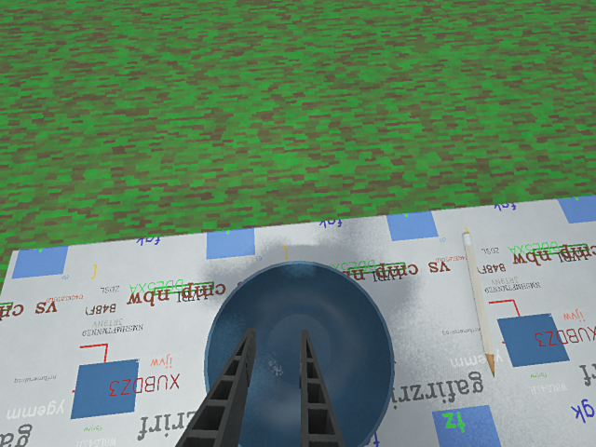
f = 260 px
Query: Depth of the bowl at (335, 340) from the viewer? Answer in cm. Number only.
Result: 26.2
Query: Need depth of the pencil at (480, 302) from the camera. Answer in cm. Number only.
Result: 27.1
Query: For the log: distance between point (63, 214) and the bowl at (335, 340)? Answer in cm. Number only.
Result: 121.6
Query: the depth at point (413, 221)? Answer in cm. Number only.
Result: 31.0
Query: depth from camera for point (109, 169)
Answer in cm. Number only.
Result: 106.8
